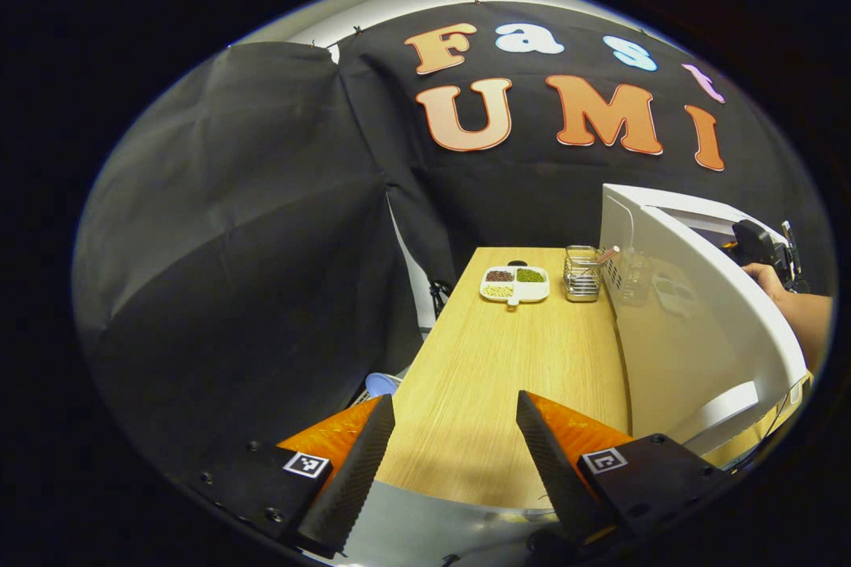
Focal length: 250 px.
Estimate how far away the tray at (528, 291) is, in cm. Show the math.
Actual size ≈ 16.8 cm
Edges: (480, 285), (549, 287)
Size in pixels = √((549 - 480)² + (287 - 285)²) = 69 px
Distance from the camera = focal length · actual size / size in pixels = 250 · 16.8 / 69 = 60.9 cm
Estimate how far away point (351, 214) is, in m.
0.71
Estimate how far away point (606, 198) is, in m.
0.48
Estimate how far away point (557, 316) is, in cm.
48.8
